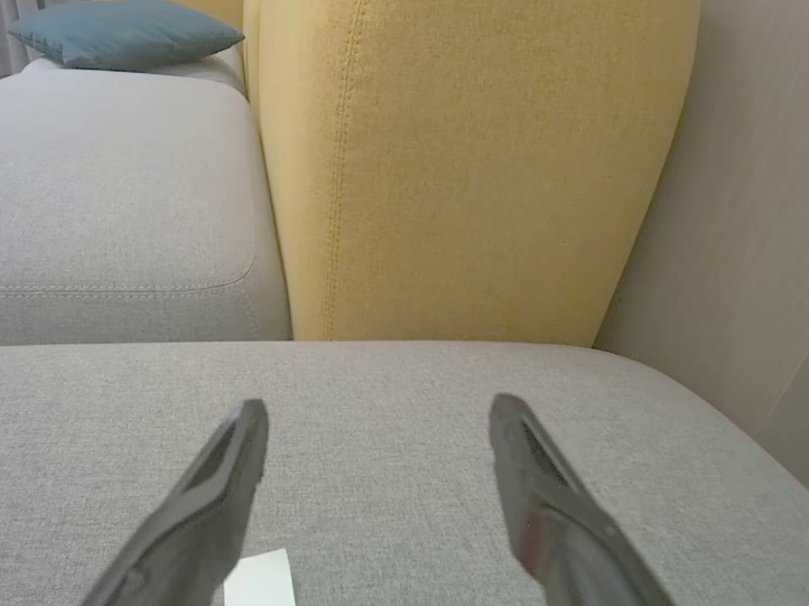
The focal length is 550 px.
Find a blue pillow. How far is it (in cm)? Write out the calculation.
Location: (118, 33)
Opposite edges: (20, 41), (233, 28)
Apparent size = √((233 - 20)² + (41 - 28)²) = 213 px
Physical size ≈ 54.0 cm
Distance from the camera = focal length · physical size / apparent size = 550 · 54.0 / 213 = 139.4 cm
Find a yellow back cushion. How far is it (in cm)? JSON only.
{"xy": [472, 64], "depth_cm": 38.0}
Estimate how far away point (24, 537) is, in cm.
21.2
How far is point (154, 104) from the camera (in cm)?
100.3
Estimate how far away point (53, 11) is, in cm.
142.6
